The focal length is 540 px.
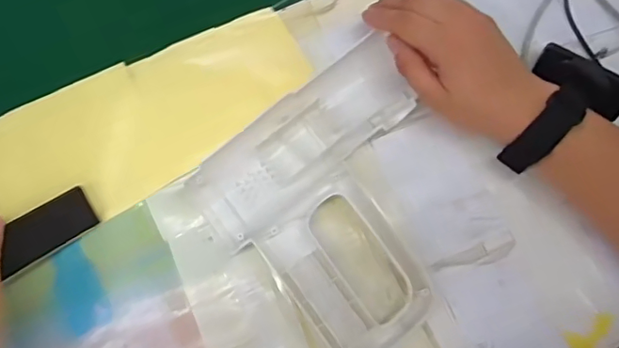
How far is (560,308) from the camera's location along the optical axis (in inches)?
15.71

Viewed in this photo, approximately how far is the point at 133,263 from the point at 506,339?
278 mm

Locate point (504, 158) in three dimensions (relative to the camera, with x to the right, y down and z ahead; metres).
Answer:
(0.143, -0.011, 0.399)

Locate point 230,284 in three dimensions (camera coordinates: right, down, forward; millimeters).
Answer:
(-57, 80, 387)

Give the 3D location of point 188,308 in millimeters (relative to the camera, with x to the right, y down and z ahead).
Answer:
(-87, 97, 385)

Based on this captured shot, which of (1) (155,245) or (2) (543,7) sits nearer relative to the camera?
(1) (155,245)

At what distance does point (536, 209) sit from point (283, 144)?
0.641 feet

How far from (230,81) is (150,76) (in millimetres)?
61

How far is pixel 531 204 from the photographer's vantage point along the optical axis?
0.41 m

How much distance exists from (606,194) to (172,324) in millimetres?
314

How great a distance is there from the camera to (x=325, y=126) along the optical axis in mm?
412

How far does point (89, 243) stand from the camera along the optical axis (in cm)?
39.0

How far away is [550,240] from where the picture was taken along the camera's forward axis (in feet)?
1.32

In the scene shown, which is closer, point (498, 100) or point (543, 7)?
point (498, 100)

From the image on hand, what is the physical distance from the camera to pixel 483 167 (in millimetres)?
410

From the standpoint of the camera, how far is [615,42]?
1.429 ft

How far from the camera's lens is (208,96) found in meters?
0.42

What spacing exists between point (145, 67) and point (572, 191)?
1.070 ft

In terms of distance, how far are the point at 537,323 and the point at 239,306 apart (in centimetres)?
21.9

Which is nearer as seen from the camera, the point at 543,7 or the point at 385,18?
the point at 385,18

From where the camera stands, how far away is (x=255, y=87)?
423 mm
